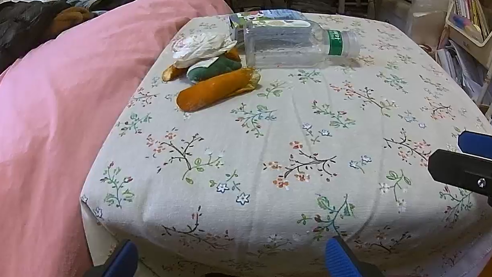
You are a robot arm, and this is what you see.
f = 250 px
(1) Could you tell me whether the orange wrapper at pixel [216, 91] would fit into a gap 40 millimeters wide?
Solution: yes
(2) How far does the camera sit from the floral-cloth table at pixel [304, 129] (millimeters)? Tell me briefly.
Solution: It's 220 millimeters away.
